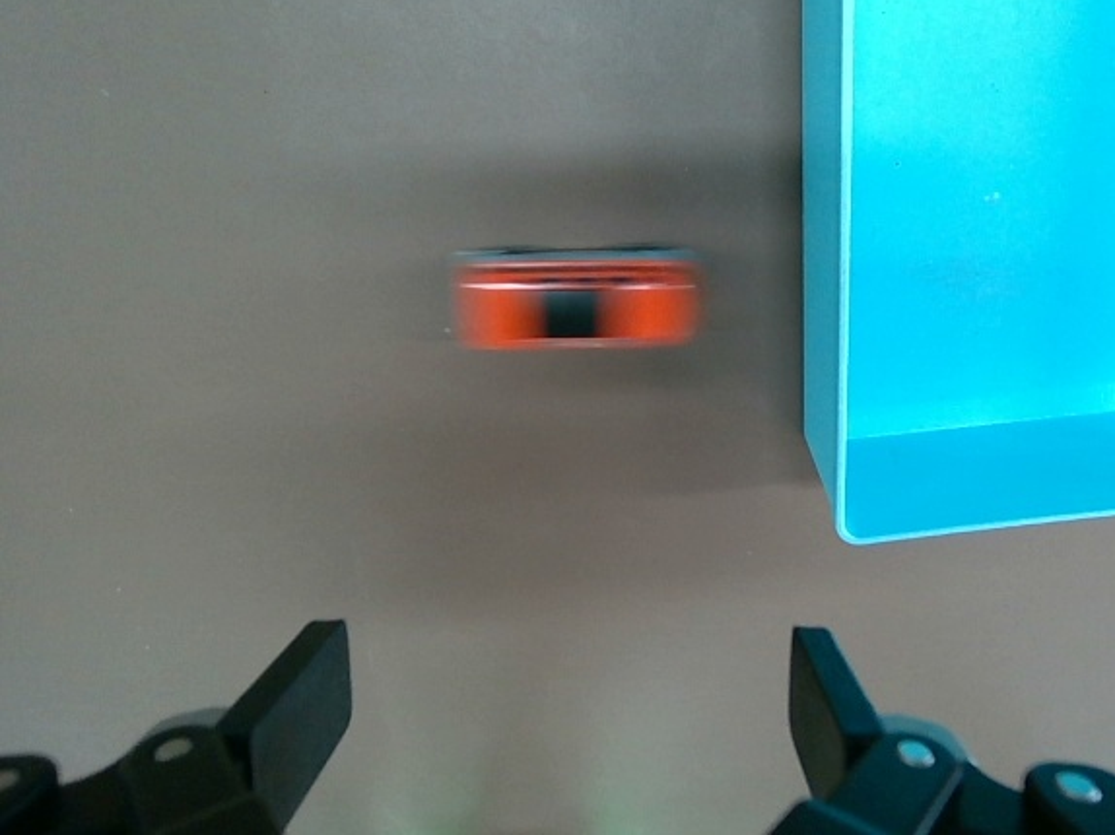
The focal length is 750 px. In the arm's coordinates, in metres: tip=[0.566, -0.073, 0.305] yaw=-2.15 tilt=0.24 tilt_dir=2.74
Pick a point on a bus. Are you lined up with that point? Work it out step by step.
Bus: pixel (575, 305)
Spot straight below the gripper: (579, 314)
Error right in the image ≈ -0.002 m
Error up in the image ≈ 0.005 m
Image right, in the arm's axes = (cos(yaw), sin(yaw)) = (cos(-2.15), sin(-2.15)) = (-0.547, -0.837)
Image up, in the arm's axes = (-sin(yaw), cos(yaw)) = (0.837, -0.547)
Move = error right × image right + error up × image up = -0.002 × (-0.547, -0.837) + 0.005 × (0.837, -0.547) = (0.005, -0.001) m
Target = tip + move = (0.566, -0.073) + (0.005, -0.001) = (0.571, -0.074) m
Distance to move = √(0.005² + (-0.001)²) = 0.005 m
Lined up (within 0.02 m)? 0.005 < 0.02, so yes
